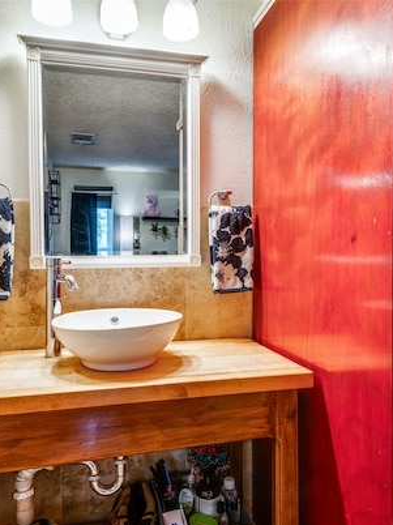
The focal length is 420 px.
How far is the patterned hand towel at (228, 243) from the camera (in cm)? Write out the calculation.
Opposite edges: (230, 205), (232, 292)
Actual size ~ 34.1 cm
Size in the image = sqrt((232 - 230)**2 + (292 - 205)**2) = 87 px
Distance from the camera = focal length * actual size / size in the image = 420 * 34.1 / 87 = 164.6 cm
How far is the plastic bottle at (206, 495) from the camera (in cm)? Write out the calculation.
Opposite edges: (208, 477), (208, 515)
Actual size ~ 14.1 cm
Size in the image = 515 - 477 = 38 px
Distance from the camera = focal length * actual size / size in the image = 420 * 14.1 / 38 = 155.8 cm
